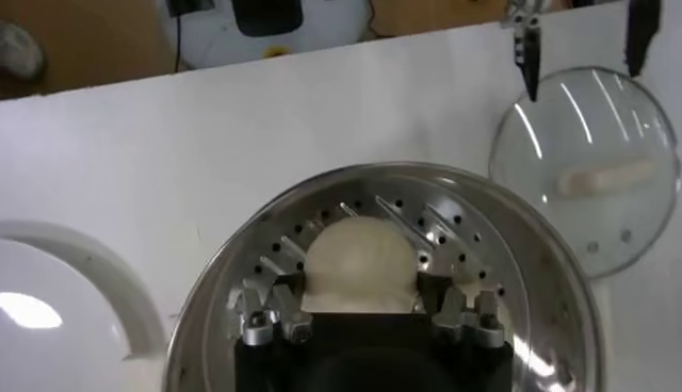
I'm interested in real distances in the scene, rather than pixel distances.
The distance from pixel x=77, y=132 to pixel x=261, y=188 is 8.3 in.
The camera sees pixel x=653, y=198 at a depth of 19.2 in.
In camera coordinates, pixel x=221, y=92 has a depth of 16.2 in.
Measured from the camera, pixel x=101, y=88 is 15.4 in away.
